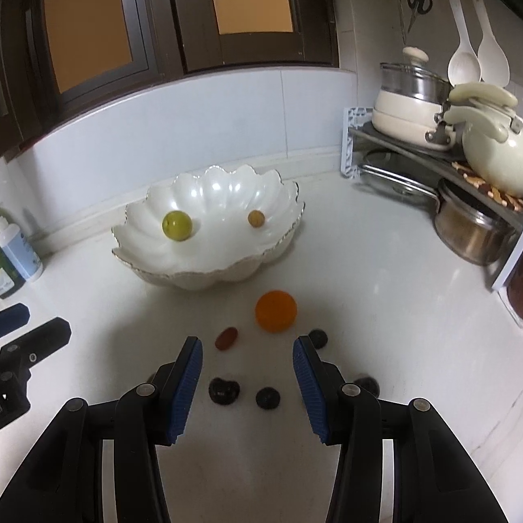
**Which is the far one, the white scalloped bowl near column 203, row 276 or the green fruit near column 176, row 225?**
green fruit

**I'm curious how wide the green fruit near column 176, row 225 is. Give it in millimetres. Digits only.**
50

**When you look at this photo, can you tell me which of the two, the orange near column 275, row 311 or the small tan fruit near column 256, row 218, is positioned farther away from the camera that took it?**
small tan fruit

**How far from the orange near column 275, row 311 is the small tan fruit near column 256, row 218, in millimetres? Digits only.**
179

